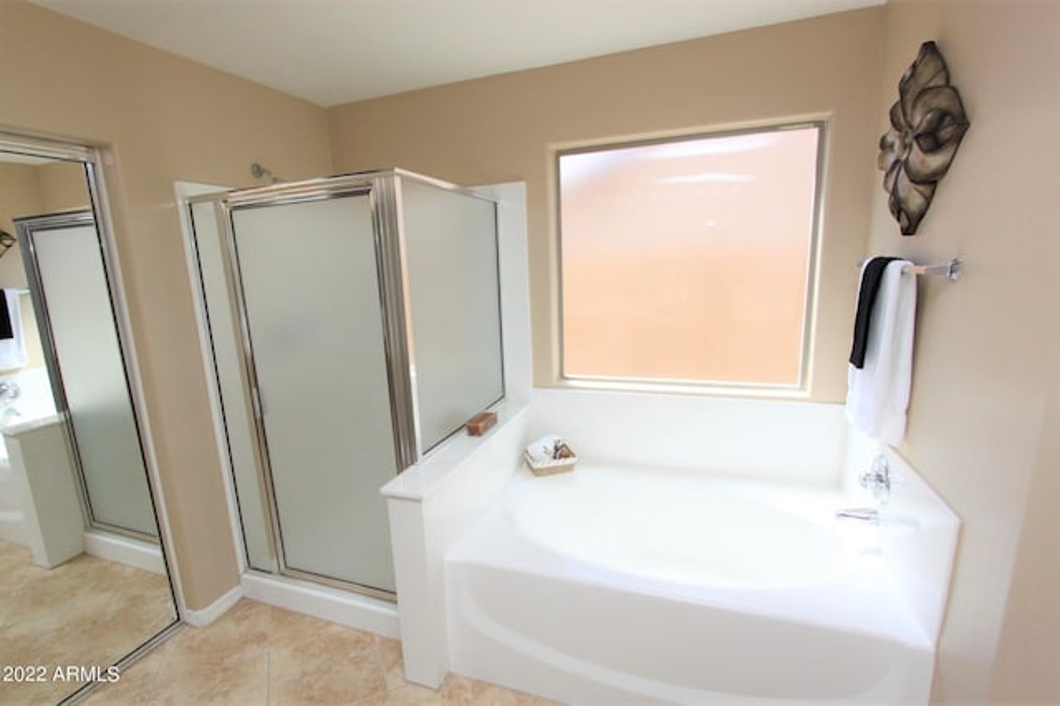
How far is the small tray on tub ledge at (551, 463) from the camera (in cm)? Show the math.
Edge pixels: (523, 456), (576, 464)
Physical span ≈ 28.1 cm
Span in the image = sqrt((576 - 523)^2 + (464 - 456)^2) = 54 px
Focal length ≈ 450 px
Distance = focal length * physical span / span in the image = 450 * 28.1 / 54 = 234.2 cm
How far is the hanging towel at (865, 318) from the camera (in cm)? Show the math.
Edge pixels: (883, 256), (849, 362)
Physical span ≈ 39.2 cm
Span in the image = sqrt((883 - 849)^2 + (362 - 256)^2) = 111 px
Distance = focal length * physical span / span in the image = 450 * 39.2 / 111 = 158.9 cm
